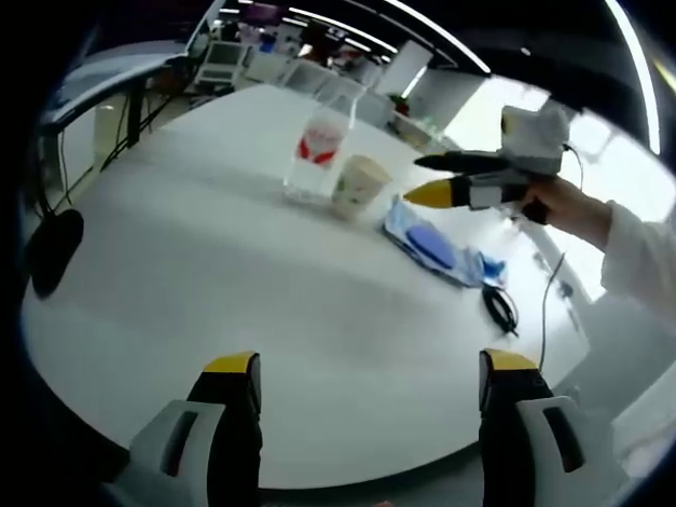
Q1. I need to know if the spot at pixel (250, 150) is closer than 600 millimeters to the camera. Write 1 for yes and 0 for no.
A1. 1

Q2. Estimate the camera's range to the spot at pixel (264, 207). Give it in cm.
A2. About 27.7 centimeters from the camera.

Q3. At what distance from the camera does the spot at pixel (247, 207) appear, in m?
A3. I'd say 0.263 meters.

